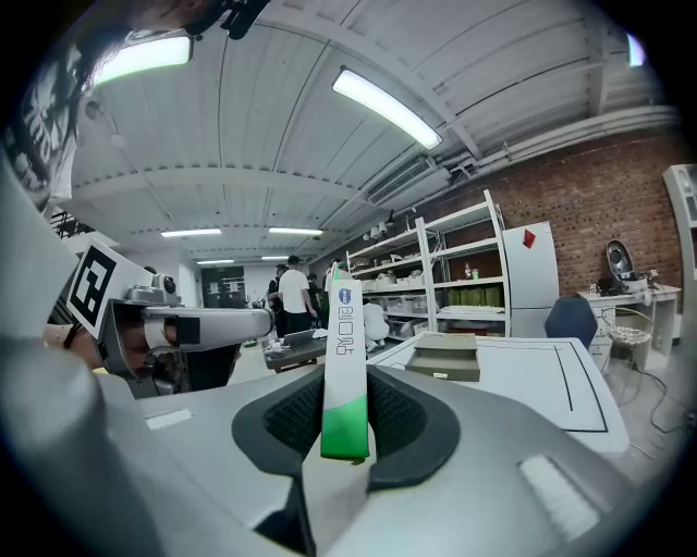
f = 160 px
Does the spot at (394, 282) or the open box at (444, 355) sit farther from the camera?
Answer:
spot at (394, 282)
The spot at (302, 250) is how far from the camera? Report lengths in m. Round it. Number only.
Answer:
5.6
Estimate how far from the lens the spot at (471, 190) is. Report lengths in m. Round it. Number only.
Answer:
2.0
How far from the camera would you say the spot at (337, 172) is? Report lengths in m. Round it. Number only.
Answer:
2.2
